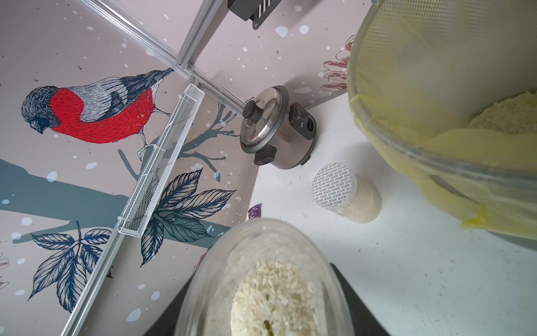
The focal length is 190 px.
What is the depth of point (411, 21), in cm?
21.1
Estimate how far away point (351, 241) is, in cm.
40.0
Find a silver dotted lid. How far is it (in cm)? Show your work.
Pixel: (334, 181)
Edges: (316, 174), (349, 197)
Size in the image = √((349 - 316)² + (197 - 174)²) = 40 px
Real size ≈ 7.8 cm
Depth = focal length × real size / size in the image = 190 × 7.8 / 40 = 37.0 cm
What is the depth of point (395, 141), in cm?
13.0
